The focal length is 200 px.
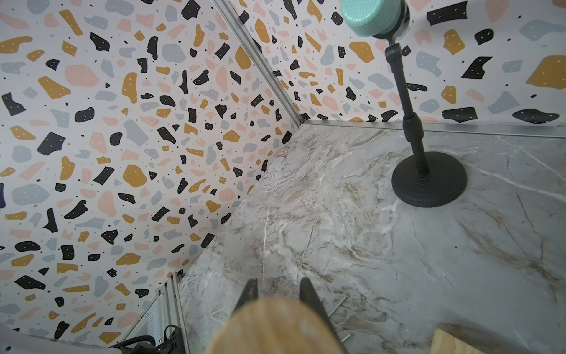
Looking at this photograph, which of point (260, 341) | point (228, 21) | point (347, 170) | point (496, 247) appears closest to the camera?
point (260, 341)

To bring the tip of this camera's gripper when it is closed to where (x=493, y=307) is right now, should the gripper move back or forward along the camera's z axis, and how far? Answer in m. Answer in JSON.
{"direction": "forward", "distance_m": 0.151}

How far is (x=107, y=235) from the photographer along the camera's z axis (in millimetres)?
602

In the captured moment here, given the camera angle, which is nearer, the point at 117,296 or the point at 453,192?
the point at 453,192

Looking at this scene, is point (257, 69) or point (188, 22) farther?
point (257, 69)

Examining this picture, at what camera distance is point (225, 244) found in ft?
2.109

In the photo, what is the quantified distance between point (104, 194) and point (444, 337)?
792 mm

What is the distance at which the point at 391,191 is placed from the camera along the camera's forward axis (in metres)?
0.416

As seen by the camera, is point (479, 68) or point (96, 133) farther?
point (96, 133)

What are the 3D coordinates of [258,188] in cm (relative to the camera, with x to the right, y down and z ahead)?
(-7.2, 4.3, 71.7)

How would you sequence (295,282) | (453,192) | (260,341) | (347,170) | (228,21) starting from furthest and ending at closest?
1. (228,21)
2. (347,170)
3. (295,282)
4. (453,192)
5. (260,341)

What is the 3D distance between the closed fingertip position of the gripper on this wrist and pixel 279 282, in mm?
386

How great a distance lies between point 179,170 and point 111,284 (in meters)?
0.394

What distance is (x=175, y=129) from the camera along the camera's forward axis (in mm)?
638

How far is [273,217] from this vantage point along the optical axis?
0.581 meters

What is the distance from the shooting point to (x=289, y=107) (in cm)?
80.5

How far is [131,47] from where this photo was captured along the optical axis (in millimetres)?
541

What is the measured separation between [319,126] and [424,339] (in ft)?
1.909

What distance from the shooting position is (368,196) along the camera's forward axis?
0.437m

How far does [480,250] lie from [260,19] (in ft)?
2.278

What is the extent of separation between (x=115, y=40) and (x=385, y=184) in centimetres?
75.5

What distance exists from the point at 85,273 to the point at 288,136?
2.630ft

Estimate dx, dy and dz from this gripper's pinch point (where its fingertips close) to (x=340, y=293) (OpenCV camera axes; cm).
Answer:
(11.1, 14.7, 26.1)

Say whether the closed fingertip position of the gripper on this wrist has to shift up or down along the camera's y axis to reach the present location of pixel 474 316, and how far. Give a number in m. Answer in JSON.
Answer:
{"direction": "down", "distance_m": 0.115}

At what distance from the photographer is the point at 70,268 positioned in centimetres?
57.1

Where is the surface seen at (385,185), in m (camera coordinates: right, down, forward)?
(0.231, 0.021, 0.430)

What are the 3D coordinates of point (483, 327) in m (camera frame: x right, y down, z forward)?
(0.249, 0.172, 0.241)
